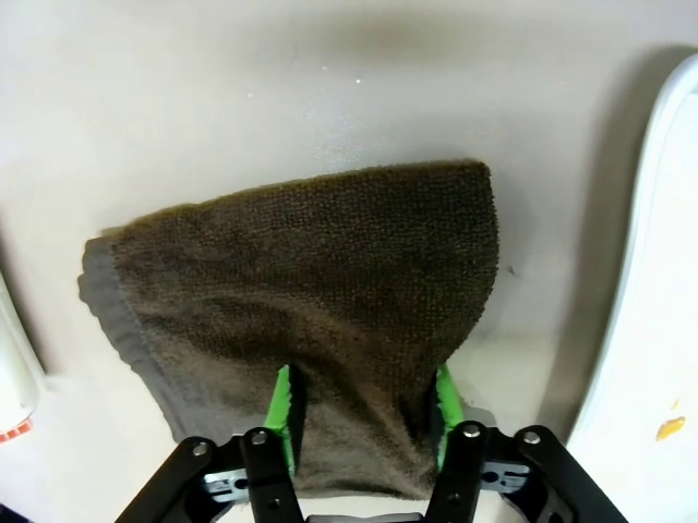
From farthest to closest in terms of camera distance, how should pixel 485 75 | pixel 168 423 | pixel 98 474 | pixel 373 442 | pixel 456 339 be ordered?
pixel 98 474 → pixel 168 423 → pixel 373 442 → pixel 456 339 → pixel 485 75

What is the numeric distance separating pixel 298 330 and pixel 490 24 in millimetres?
124

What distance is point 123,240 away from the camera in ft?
0.452

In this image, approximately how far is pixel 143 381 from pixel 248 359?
0.065 m

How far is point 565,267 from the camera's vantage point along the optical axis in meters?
0.133

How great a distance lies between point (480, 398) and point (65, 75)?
224 millimetres

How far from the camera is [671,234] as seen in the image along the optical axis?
0.394 feet

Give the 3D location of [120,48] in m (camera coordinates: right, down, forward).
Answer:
(-0.085, -0.082, 0.115)

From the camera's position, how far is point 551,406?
0.160 metres

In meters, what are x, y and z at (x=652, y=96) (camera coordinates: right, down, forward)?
(0.109, -0.062, 0.103)

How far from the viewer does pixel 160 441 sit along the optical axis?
0.200m

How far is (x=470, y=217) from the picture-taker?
0.121 metres

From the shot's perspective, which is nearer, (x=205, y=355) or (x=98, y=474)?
(x=205, y=355)

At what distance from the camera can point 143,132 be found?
12.8 centimetres

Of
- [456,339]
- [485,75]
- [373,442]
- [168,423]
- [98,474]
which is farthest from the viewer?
[98,474]

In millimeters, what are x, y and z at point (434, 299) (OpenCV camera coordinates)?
(29, 10, 130)

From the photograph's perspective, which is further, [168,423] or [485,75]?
[168,423]

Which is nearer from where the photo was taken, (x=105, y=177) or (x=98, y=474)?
(x=105, y=177)

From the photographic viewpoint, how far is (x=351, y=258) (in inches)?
5.07

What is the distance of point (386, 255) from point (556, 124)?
7.3 cm

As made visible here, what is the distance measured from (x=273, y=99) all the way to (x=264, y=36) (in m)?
0.022

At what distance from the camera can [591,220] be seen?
0.410 feet

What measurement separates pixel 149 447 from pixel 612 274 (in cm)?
25.8
